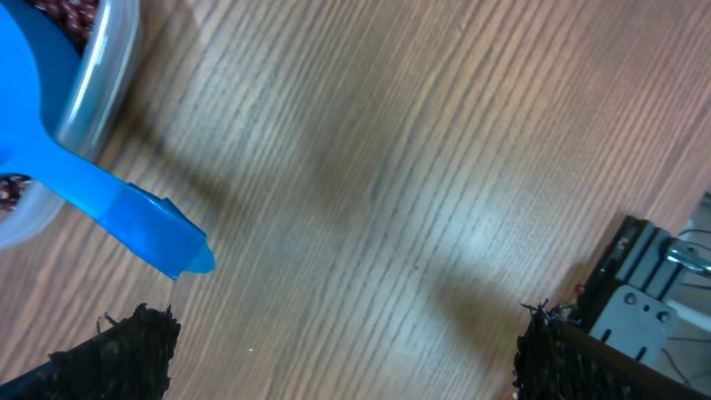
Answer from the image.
Laterally, the blue scoop lies away from the gripper tips by 3.5 in left.
The blue scoop sits 5.9 in from the camera.
